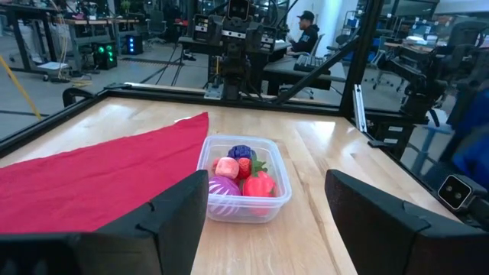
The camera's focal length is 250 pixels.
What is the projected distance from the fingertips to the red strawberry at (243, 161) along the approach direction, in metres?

0.232

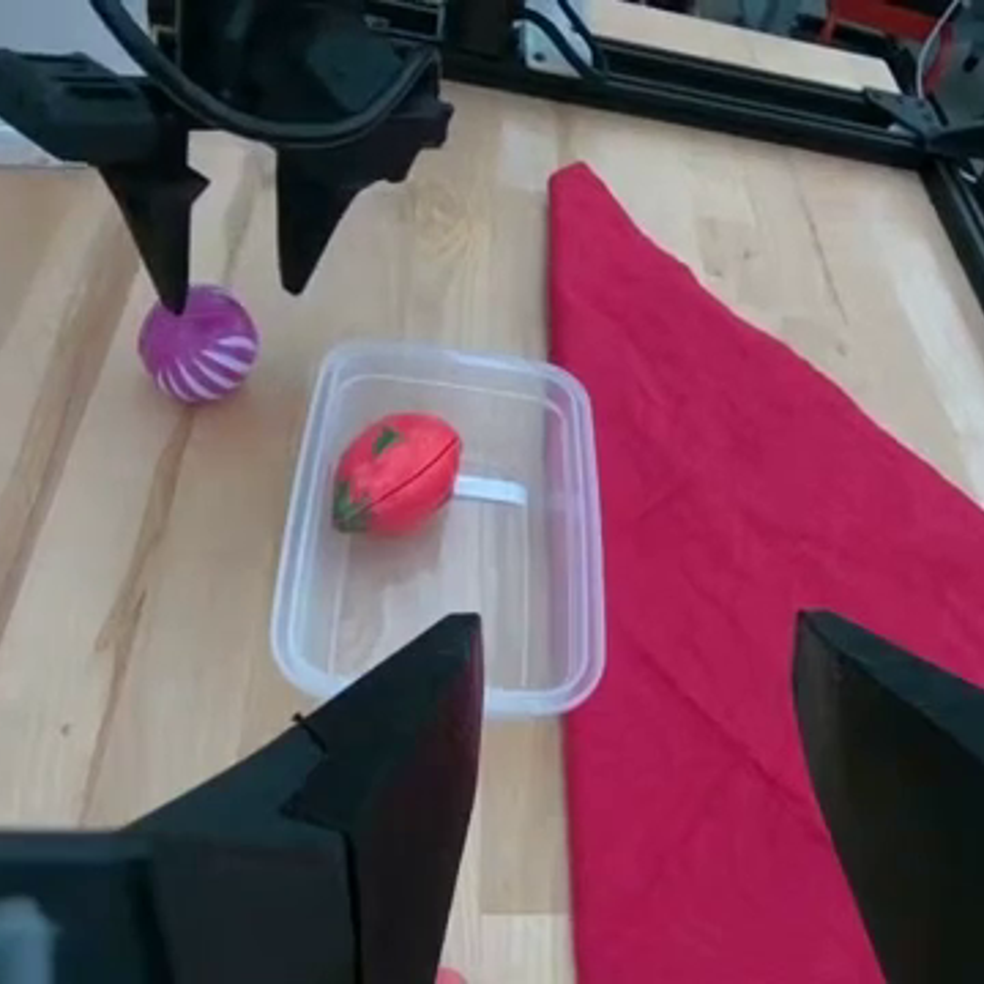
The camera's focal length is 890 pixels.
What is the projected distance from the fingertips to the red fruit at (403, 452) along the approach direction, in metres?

0.258

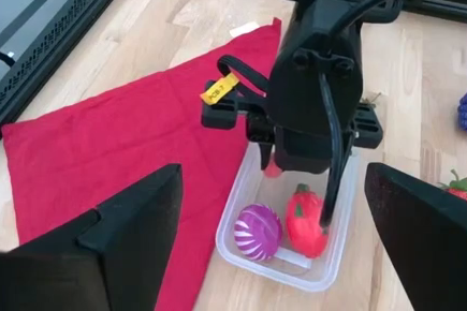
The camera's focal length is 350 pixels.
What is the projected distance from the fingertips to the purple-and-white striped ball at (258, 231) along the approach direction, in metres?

0.193

